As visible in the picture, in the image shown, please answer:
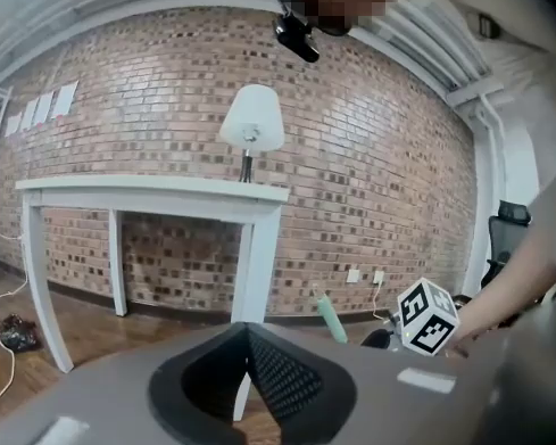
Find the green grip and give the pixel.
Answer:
(330, 319)

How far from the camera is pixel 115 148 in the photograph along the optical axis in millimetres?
690

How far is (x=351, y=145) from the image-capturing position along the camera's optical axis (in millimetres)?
1085

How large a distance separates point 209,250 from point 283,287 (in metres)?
0.498

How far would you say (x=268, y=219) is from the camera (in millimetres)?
348

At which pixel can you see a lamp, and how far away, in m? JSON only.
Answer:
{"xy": [251, 123], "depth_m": 0.442}

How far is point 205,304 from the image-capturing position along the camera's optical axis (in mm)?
883

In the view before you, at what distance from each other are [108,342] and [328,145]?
5.463 feet

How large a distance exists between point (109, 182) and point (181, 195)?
0.159 meters

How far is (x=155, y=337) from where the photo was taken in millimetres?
634

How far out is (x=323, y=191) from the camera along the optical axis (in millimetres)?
1044

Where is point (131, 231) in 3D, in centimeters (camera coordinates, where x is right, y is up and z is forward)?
(-82.1, -3.8, 74.4)

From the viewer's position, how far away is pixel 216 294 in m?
0.901

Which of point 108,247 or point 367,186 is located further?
point 367,186

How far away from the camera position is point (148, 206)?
28.8 centimetres

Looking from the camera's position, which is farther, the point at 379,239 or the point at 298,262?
the point at 379,239

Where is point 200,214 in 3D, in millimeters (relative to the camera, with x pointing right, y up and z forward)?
(-153, 18, 318)

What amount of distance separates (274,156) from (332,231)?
569mm
